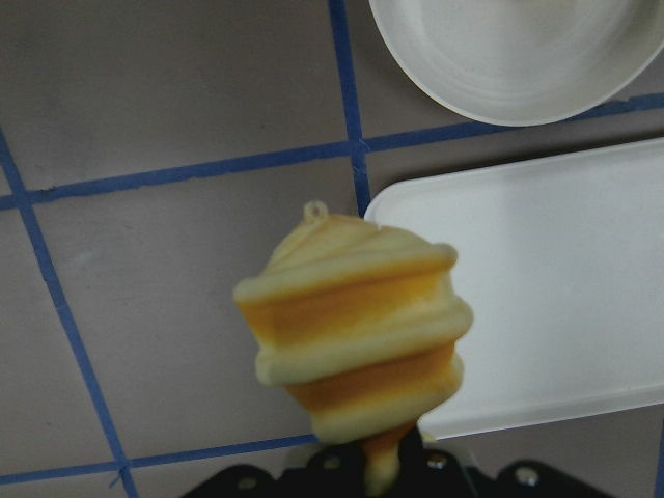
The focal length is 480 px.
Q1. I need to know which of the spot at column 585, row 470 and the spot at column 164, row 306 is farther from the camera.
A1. the spot at column 585, row 470

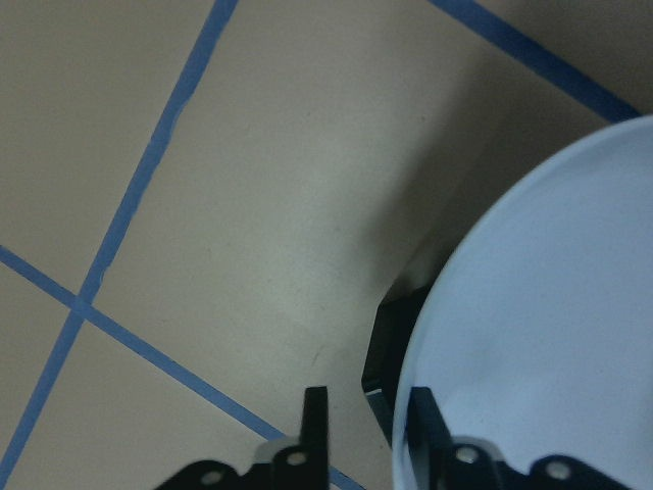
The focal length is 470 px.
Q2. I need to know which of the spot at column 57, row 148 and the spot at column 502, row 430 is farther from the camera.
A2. the spot at column 57, row 148

